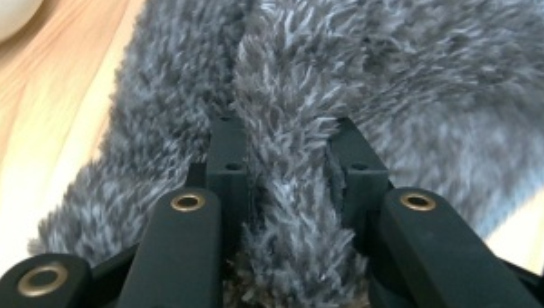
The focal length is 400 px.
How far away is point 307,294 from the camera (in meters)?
0.084

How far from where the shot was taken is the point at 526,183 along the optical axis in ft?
0.349

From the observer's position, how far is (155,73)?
112 millimetres

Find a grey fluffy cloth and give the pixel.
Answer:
[414, 53]

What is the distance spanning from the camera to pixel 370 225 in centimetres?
8.5

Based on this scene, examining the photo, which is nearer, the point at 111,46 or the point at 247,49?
the point at 247,49

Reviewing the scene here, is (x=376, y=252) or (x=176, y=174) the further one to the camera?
(x=176, y=174)

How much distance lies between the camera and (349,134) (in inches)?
3.84

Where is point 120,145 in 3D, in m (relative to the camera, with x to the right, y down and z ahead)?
(-0.043, -0.002, 0.110)

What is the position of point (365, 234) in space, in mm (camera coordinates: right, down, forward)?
(20, 18, 88)

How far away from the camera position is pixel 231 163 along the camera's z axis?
0.277 feet

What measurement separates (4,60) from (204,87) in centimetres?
8.2

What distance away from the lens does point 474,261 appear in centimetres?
6.2

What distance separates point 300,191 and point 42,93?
0.326ft

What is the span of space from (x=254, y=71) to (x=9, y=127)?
8.9cm

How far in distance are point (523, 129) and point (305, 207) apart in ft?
0.230

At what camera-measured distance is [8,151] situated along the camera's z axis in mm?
123

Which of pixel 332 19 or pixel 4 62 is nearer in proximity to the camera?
pixel 332 19
